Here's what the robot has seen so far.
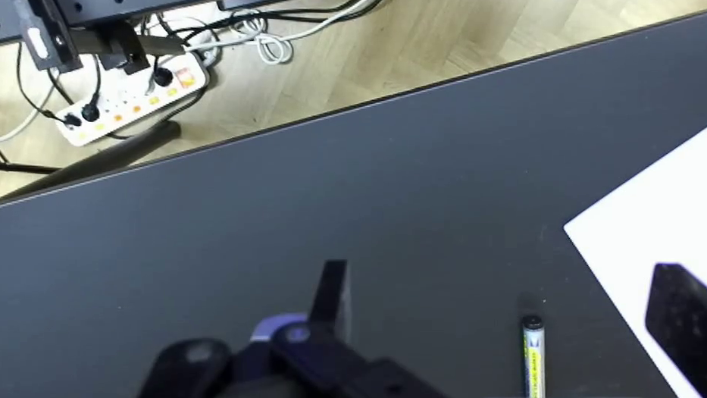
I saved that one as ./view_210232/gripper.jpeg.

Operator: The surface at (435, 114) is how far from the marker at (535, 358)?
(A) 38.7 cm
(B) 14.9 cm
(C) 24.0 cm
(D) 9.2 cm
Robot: (C) 24.0 cm
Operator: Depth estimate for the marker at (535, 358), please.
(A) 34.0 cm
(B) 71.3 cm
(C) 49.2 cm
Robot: (C) 49.2 cm
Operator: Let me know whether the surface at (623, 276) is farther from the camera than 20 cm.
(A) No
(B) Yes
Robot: (B) Yes
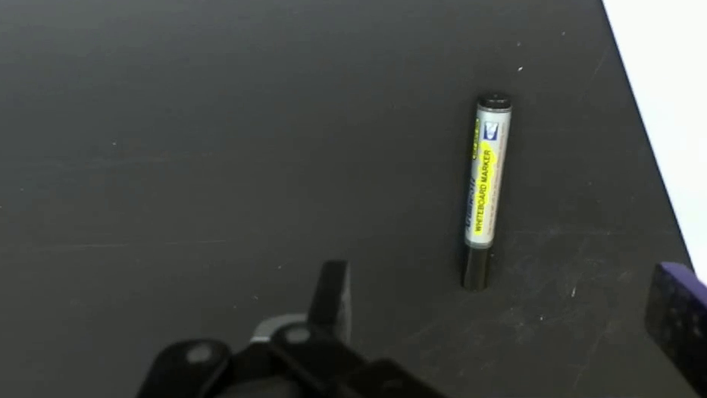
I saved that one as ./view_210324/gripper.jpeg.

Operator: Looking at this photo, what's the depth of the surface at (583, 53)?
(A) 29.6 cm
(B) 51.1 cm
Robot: (A) 29.6 cm
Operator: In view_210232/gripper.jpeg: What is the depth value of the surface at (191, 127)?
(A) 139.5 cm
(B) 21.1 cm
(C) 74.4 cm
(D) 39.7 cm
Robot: (A) 139.5 cm
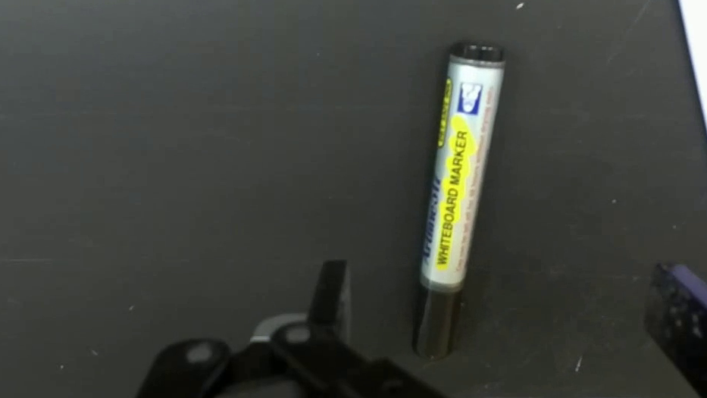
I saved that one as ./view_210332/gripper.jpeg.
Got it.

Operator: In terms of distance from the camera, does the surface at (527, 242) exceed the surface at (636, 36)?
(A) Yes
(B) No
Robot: (A) Yes
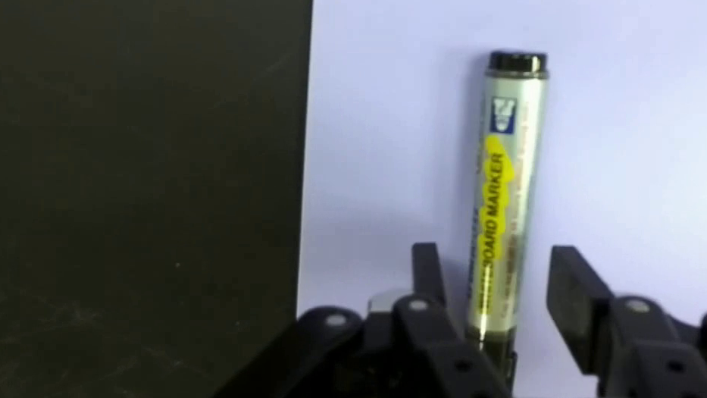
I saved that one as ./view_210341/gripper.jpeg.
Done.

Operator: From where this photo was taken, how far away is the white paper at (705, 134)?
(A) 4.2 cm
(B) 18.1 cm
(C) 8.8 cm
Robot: (B) 18.1 cm
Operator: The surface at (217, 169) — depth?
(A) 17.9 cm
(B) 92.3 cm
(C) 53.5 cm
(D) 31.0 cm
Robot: (A) 17.9 cm
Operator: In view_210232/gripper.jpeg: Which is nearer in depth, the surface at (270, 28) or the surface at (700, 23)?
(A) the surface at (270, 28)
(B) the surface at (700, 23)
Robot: (B) the surface at (700, 23)
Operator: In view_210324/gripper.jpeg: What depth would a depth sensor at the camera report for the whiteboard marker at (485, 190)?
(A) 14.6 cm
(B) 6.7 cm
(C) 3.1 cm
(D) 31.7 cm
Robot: (D) 31.7 cm
